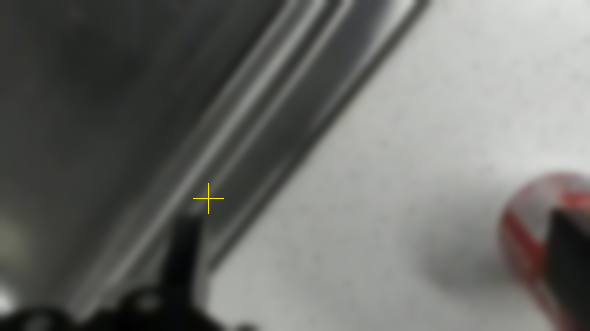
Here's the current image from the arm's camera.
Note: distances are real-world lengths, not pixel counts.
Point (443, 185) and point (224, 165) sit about 4.2 inches from each other.
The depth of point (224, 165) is 12.1 inches.
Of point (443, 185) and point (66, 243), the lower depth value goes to point (443, 185).
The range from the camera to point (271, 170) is 12.0 inches.
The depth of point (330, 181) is 12.2 inches.
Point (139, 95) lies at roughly 16.7 inches from the camera.
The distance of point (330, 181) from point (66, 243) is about 9.3 inches.
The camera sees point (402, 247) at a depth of 12.7 inches.
